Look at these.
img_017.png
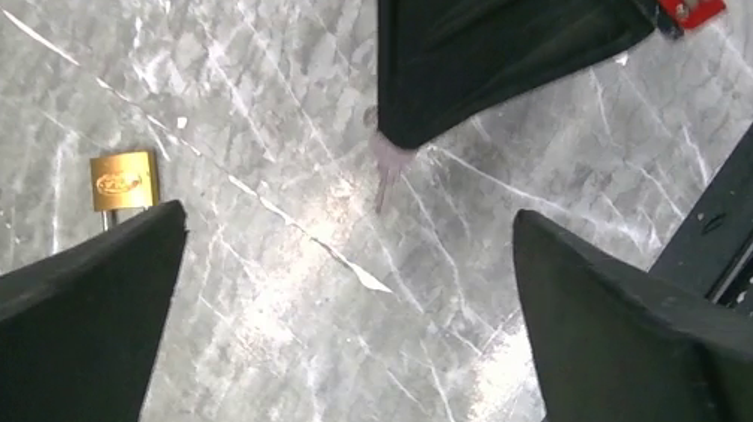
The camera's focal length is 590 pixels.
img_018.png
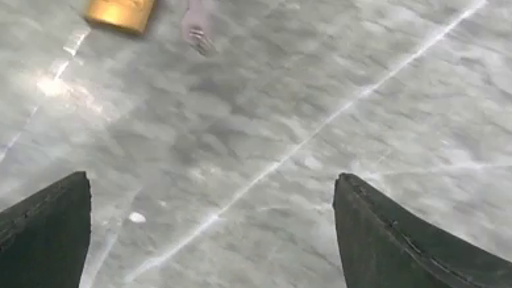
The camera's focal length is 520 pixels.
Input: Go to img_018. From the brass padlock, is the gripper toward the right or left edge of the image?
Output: right
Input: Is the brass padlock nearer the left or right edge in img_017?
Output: left
